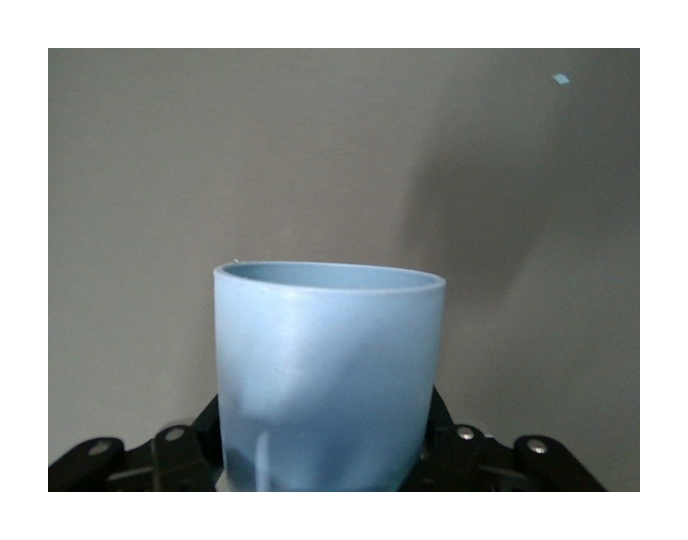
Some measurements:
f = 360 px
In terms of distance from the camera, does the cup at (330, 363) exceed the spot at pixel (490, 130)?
no
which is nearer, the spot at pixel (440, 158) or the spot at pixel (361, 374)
spot at pixel (361, 374)
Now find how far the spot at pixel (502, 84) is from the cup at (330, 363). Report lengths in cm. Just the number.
24.3
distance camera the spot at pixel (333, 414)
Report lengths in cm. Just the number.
9.4
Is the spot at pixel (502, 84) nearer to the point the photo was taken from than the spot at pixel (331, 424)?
no
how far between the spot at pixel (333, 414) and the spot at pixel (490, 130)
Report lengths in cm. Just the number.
23.5
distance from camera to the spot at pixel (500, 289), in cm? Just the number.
28.0
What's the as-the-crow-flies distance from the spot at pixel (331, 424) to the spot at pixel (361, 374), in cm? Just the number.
1.6
